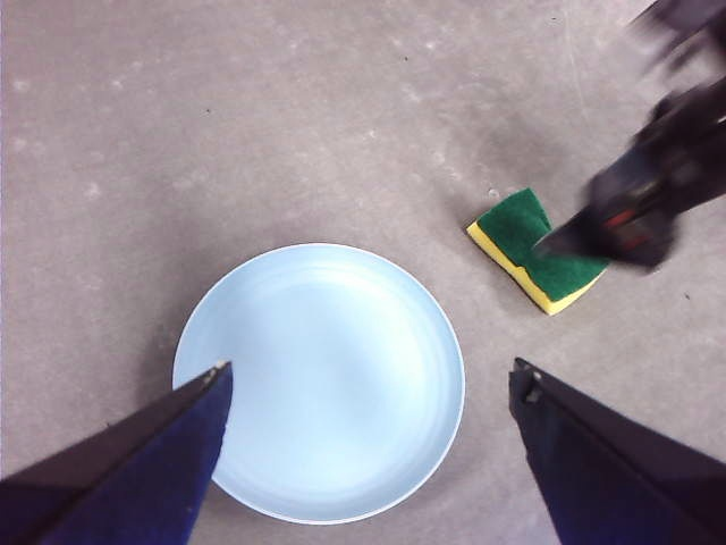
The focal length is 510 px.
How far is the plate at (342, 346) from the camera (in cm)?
36.1
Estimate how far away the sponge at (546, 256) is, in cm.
41.5
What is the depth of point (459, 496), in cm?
35.6
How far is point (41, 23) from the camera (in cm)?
51.9
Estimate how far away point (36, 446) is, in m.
0.331
